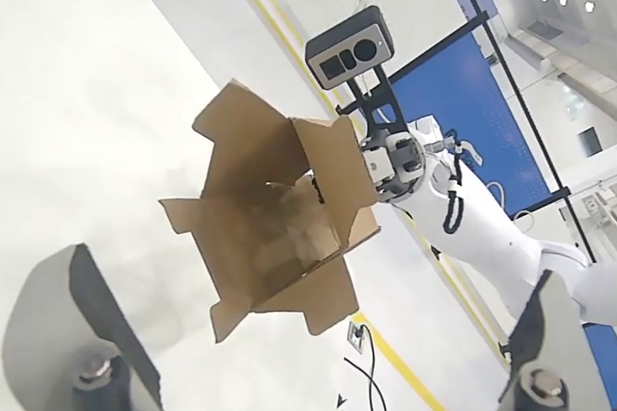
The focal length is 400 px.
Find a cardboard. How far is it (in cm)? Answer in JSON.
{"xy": [288, 197], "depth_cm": 33.4}
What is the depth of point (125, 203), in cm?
38.7
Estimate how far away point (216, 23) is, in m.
2.085
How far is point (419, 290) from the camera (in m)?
2.892
